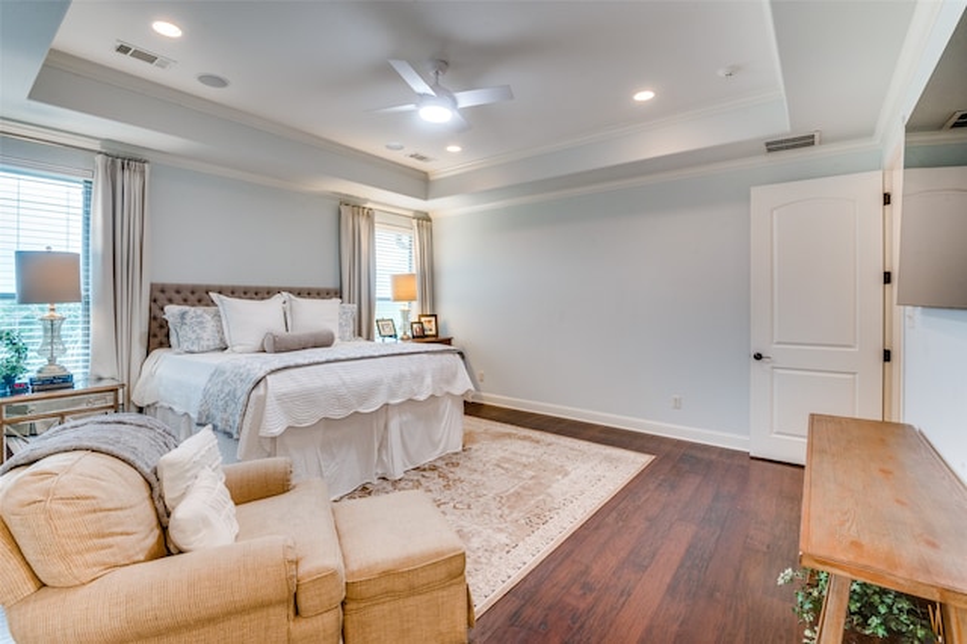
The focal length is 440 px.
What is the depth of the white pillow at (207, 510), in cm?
133.4
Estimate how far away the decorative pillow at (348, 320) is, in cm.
465.2
